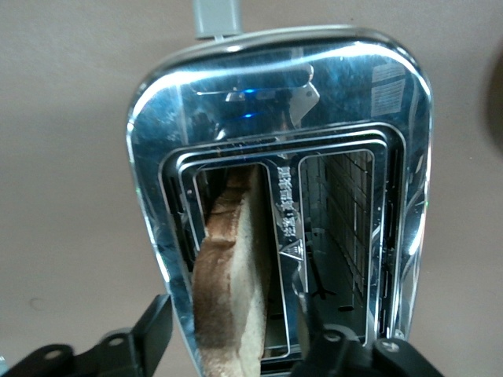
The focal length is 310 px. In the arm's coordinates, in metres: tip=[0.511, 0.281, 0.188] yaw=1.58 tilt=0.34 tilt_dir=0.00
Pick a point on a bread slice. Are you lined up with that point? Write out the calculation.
Bread slice: pixel (231, 276)
Spot straight below the gripper: (234, 306)
Offset right in the image ~ 0.001 m
Offset up in the image ~ 0.033 m
Image right, in the arm's axes = (cos(yaw), sin(yaw)) = (cos(1.58), sin(1.58)) = (-0.009, 1.000)
Image up, in the arm's axes = (-sin(yaw), cos(yaw)) = (-1.000, -0.009)
Move = offset right * image right + offset up * image up = 0.001 * (-0.009, 1.000) + 0.033 * (-1.000, -0.009) = (-0.033, 0.001) m
New position = tip + move = (0.511, 0.281) + (-0.033, 0.001) = (0.478, 0.282) m
Length of the move = sqrt((-0.033)**2 + 0.001**2) = 0.033 m
Lined up (within 0.02 m)? 0.033 >= 0.02, so no
